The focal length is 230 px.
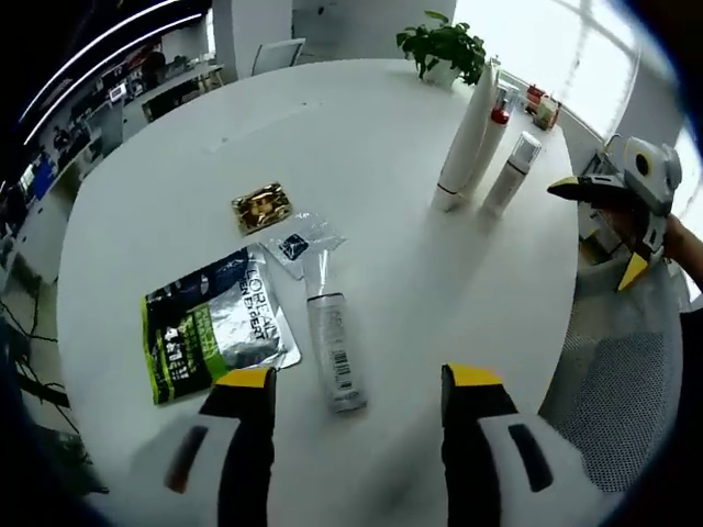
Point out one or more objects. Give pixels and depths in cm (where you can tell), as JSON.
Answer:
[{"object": "gold sachet", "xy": [261, 205], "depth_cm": 24.7}, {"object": "tall white tube", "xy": [467, 137], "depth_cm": 17.4}, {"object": "small capped bottle", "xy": [513, 174], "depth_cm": 20.2}, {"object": "small clear sachet", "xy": [297, 239]}, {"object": "round white table", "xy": [374, 132], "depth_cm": 35.8}, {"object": "red-collared pump bottle", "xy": [499, 115], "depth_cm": 17.3}]

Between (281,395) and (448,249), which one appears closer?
(281,395)

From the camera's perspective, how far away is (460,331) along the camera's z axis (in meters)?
0.186

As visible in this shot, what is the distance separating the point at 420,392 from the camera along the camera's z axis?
0.158 m

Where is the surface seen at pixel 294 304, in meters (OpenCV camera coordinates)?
(-0.052, 0.035, 0.191)

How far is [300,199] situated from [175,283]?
0.559ft

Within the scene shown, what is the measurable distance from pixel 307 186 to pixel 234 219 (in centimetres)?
9.6

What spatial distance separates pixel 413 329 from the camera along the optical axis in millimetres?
185

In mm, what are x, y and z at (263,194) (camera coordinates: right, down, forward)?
(-112, -83, 257)

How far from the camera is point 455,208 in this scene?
0.269 m

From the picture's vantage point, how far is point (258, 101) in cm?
45.0

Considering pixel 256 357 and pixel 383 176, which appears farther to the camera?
pixel 383 176

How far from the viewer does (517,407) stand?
14.5cm

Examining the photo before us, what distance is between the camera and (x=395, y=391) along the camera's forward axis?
0.518 feet

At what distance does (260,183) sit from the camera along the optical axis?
269mm

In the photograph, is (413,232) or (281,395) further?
(413,232)

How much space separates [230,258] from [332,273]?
10.4 cm

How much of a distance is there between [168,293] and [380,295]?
21.4cm
